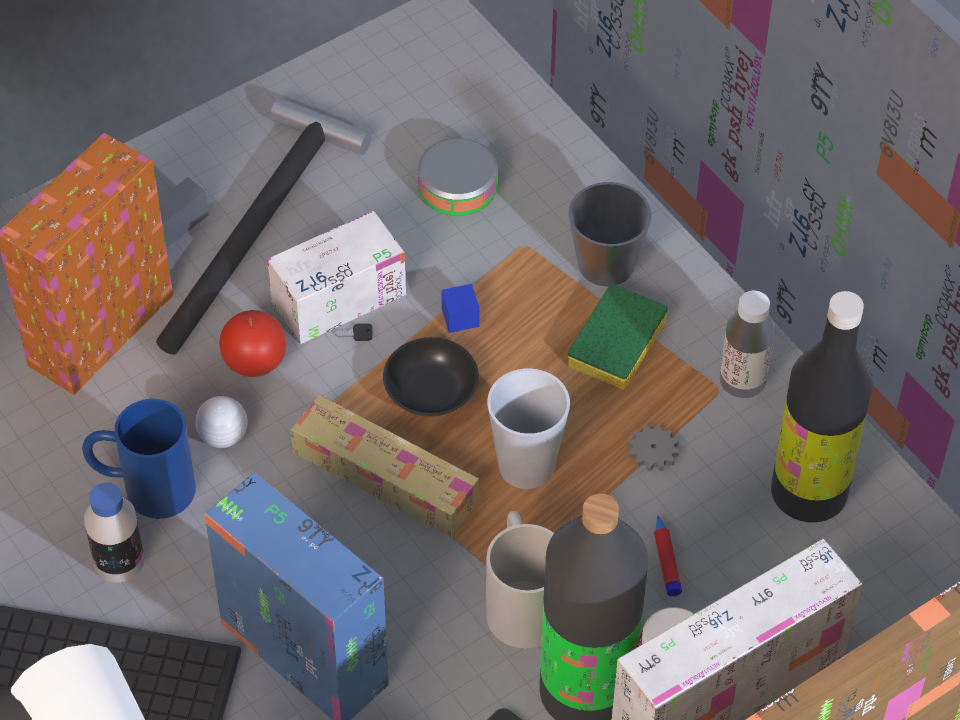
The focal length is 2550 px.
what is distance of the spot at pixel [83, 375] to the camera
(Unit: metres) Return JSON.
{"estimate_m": 2.56}
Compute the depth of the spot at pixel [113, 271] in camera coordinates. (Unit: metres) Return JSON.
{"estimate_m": 2.51}
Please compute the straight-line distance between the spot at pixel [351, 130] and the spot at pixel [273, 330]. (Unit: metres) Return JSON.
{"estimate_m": 0.30}
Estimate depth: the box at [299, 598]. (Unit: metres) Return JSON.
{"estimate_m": 2.21}
